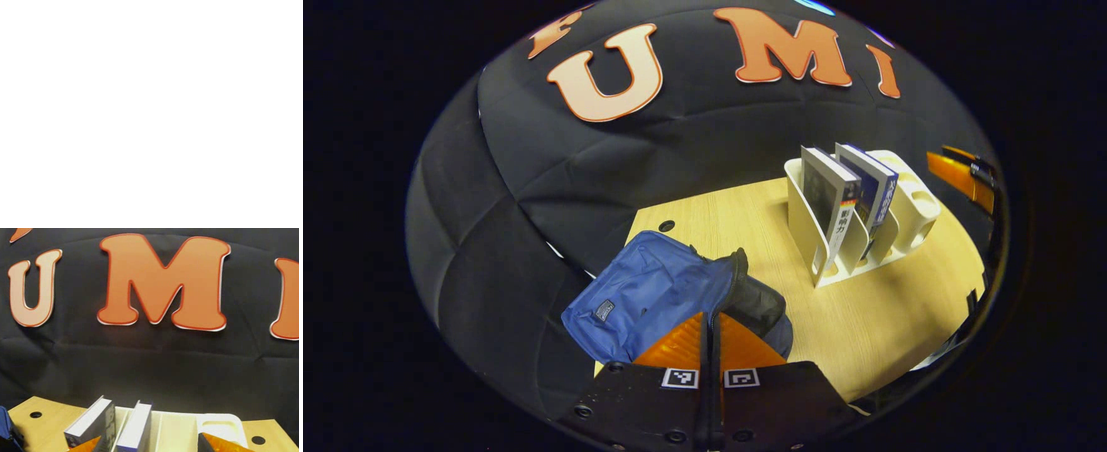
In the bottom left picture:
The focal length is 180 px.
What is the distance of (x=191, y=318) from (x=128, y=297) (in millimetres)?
193

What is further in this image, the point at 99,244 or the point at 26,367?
the point at 26,367

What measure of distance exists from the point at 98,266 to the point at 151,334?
0.30m

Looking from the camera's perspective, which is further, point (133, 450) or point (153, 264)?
point (153, 264)

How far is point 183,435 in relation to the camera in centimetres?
38.0

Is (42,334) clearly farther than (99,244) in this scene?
Yes

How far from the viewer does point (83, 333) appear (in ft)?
1.85

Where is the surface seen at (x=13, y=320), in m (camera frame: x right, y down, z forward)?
(-0.563, -0.112, 0.593)

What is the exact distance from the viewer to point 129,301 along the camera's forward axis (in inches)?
20.23

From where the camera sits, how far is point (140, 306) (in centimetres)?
51.3

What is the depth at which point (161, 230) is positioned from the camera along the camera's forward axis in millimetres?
469

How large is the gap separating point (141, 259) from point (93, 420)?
47.9 centimetres

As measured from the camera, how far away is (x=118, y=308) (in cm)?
52.1

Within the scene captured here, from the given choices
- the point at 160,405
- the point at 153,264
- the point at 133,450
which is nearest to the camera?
the point at 133,450

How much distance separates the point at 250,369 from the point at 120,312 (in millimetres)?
458

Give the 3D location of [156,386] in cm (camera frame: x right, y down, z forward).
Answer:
(2.3, 17.3, 57.3)

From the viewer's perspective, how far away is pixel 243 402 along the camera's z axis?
1.792 feet

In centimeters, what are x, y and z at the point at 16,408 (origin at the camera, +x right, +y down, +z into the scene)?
(-59.9, 32.8, 58.8)

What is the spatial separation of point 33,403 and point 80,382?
32.4cm

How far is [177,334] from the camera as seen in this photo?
20.44 inches

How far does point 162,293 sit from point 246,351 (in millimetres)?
322

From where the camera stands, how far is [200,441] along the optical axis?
0.404 feet

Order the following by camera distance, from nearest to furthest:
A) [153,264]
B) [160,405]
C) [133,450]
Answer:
1. [133,450]
2. [153,264]
3. [160,405]
